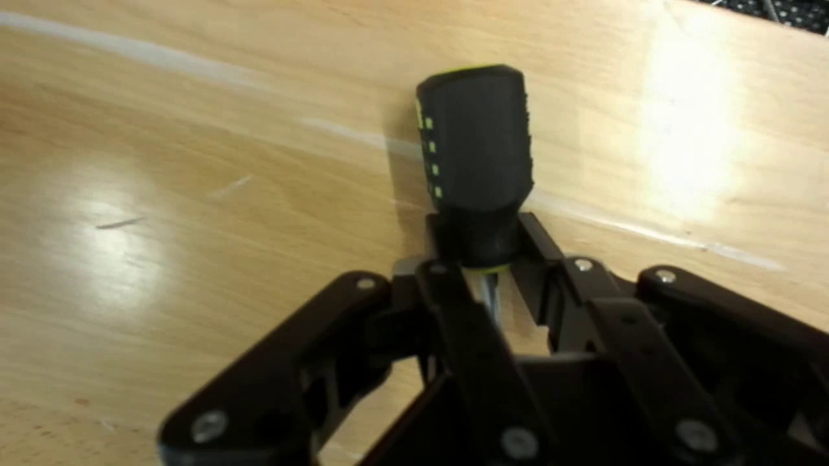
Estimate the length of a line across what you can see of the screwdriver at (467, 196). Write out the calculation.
Physical size ≈ 3.0 cm
Opposite edges: (432, 200), (530, 189)
Size in pixels = √((530 - 432)² + (200 - 189)²) = 99 px
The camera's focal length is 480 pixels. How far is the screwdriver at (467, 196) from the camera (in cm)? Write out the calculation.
Depth = focal length × physical size / size in pixels = 480 × 3.0 / 99 = 14.5 cm
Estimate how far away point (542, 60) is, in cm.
15.8
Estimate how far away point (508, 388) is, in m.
0.076
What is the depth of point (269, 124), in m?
0.164
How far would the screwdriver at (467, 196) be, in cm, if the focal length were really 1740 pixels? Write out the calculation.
Depth = focal length × physical size / size in pixels = 1740 × 3.0 / 99 = 52.7 cm
